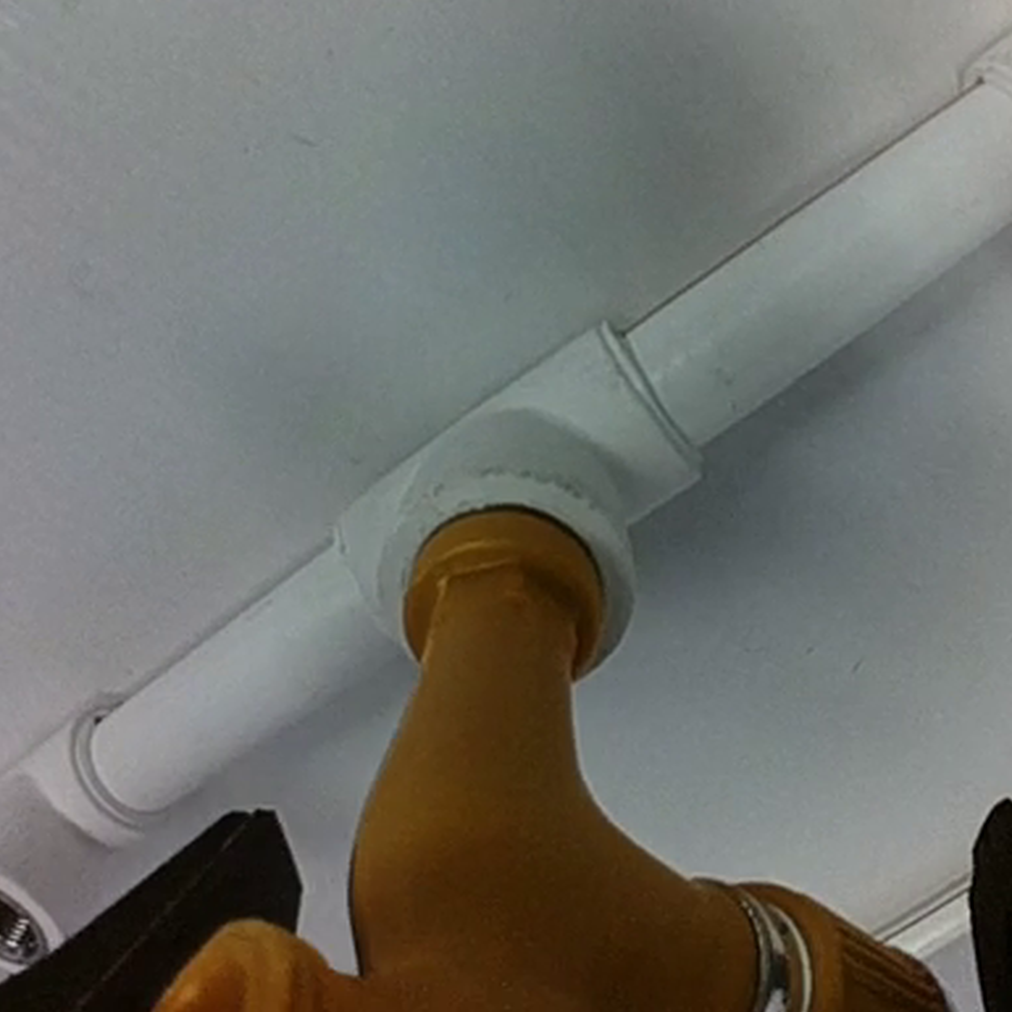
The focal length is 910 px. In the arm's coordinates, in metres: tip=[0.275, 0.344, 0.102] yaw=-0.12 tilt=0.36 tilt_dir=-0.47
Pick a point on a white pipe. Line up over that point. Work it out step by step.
White pipe: at (834, 258)
Spot straight below the gripper: (552, 623)
Offset right in the image ≈ 0.062 m
Offset up in the image ≈ 0.031 m
Image right, in the arm's axes = (cos(yaw), sin(yaw)) = (cos(-0.12), sin(-0.12)) = (0.993, -0.120)
Image up, in the arm's axes = (-sin(yaw), cos(yaw)) = (0.120, 0.993)
Move = offset right × image right + offset up × image up = 0.062 × (0.993, -0.120) + 0.031 × (0.120, 0.993) = (0.065, 0.023) m
Target = tip + move = (0.275, 0.344) + (0.065, 0.023) = (0.340, 0.367) m
Length of the move = √(0.065² + 0.023²) = 0.069 m
Lined up to begin with (within 0.02 m)? 0.069 ≥ 0.02, so no
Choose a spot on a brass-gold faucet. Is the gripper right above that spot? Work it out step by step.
Brass-gold faucet: at (506, 797)
Spot straight below the gripper: (552, 623)
Offset right in the image ≈ -0.014 m
Offset up in the image ≈ 0.015 m (measured in the arm's xy plane; from this camera angle, the point appears below the landing spot)
Image right, in the arm's axes = (cos(yaw), sin(yaw)) = (cos(-0.12), sin(-0.12)) = (0.993, -0.120)
Image up, in the arm's axes = (-sin(yaw), cos(yaw)) = (0.120, 0.993)
Move = offset right × image right + offset up × image up = -0.014 × (0.993, -0.120) + 0.015 × (0.120, 0.993) = (-0.012, 0.017) m
Target = tip + move = (0.275, 0.344) + (-0.012, 0.017) = (0.263, 0.361) m
Length of the move = √((-0.012)² + 0.017²) = 0.021 m
Lined up (within 0.02 m)? 0.021 ≥ 0.02, so no
